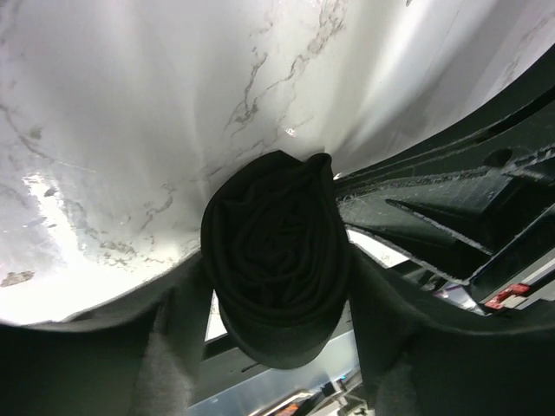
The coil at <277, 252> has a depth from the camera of 128 mm.
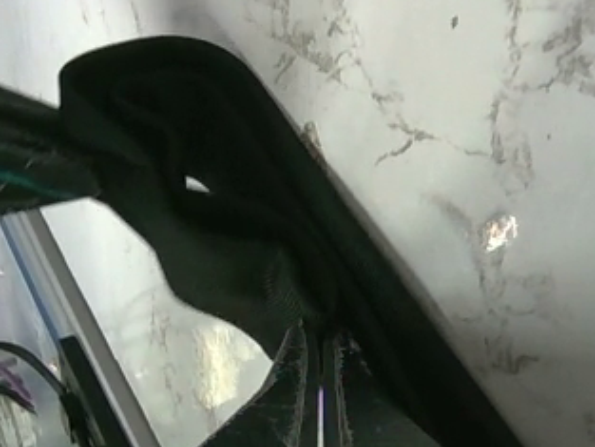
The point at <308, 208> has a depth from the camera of 147 mm.
